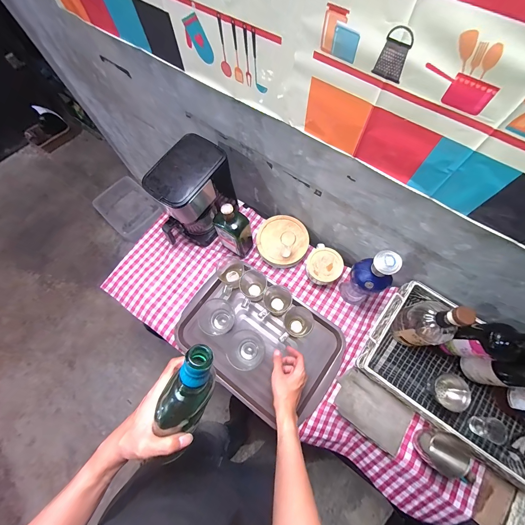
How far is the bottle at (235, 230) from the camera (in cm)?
71.7
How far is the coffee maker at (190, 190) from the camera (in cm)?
73.2
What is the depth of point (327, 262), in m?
0.716
